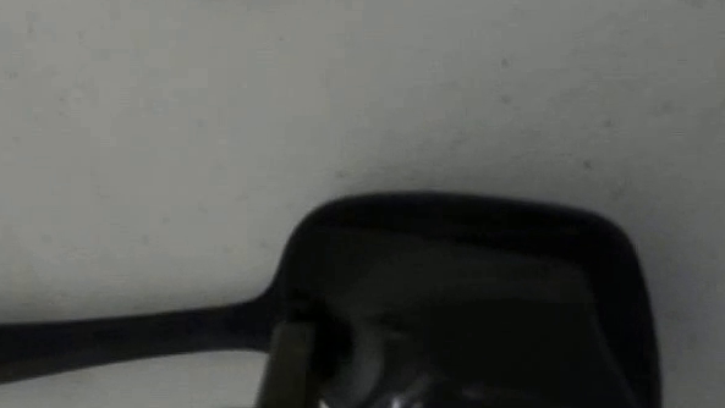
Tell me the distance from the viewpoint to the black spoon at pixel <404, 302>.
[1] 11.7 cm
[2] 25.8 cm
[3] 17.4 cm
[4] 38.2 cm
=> 3
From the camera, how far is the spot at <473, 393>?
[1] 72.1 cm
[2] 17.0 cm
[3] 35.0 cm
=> 2
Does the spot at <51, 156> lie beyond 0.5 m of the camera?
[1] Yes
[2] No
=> 2
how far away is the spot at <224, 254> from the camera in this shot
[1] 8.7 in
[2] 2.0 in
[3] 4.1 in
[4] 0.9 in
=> 1
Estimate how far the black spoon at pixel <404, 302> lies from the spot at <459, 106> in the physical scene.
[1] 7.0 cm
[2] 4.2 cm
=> 2
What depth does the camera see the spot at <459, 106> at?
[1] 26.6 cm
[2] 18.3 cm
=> 2
